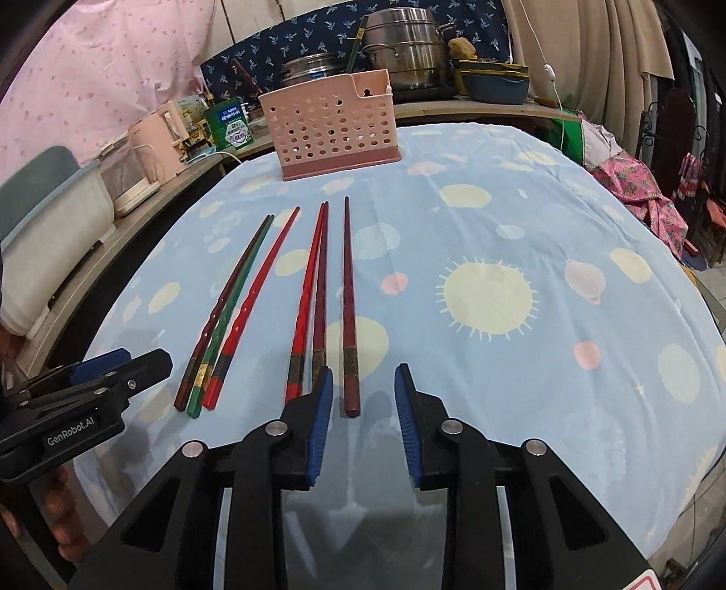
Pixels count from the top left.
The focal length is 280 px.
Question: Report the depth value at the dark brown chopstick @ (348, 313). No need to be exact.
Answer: 175 mm

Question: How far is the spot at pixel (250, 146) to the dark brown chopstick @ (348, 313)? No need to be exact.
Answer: 815 mm

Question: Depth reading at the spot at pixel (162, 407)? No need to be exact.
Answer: 151 mm

